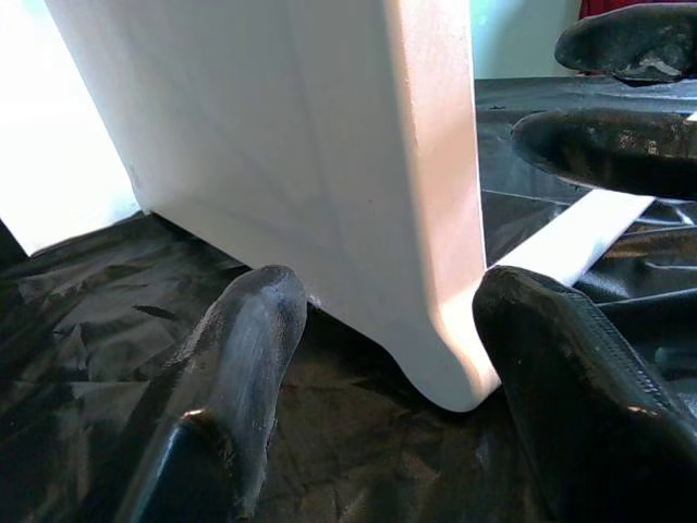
I'm trying to figure out if the point at (11, 400) or the point at (277, 343) is closer to the camera. Which? Format: JSON
Answer: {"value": "point at (277, 343)"}
Find the distance between the point at (326, 437) and the camera. In inches, please. Format: JSON
Answer: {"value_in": 8.2}
Guess how far the point at (254, 349) is from the lens. In inches, please. Format: JSON
Answer: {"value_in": 2.8}
How far is the point at (512, 381) from me, looking through this camera? In inches, please. Format: JSON
Answer: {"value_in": 3.4}
What is the distance between the point at (254, 349) and the point at (512, 381), measured point to point? In inches, please. Format: JSON
Answer: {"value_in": 2.0}
The point at (85, 430) or the point at (500, 329): which one is farther away from the camera? Format: JSON
Answer: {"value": "point at (85, 430)"}
